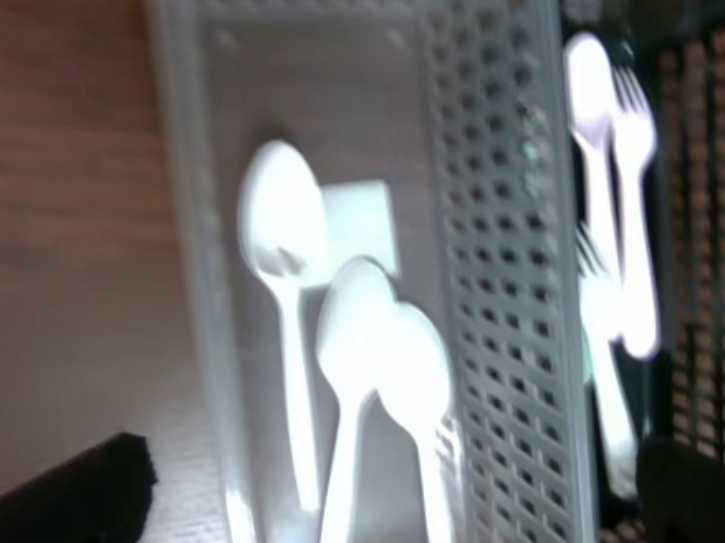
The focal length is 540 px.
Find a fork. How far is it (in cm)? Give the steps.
Location: (633, 118)
Edge pixels: (632, 73), (642, 357)
Apparent size = sqrt((642 - 632)^2 + (357 - 73)^2) = 284 px
Real size: about 15.7 cm
Distance from the camera = focal length * real size / apparent size = 540 * 15.7 / 284 = 29.9 cm
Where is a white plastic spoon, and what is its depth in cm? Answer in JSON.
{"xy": [414, 379], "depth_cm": 26.4}
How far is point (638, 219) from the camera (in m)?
0.294
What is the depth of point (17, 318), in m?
0.216
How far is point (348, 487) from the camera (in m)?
0.263
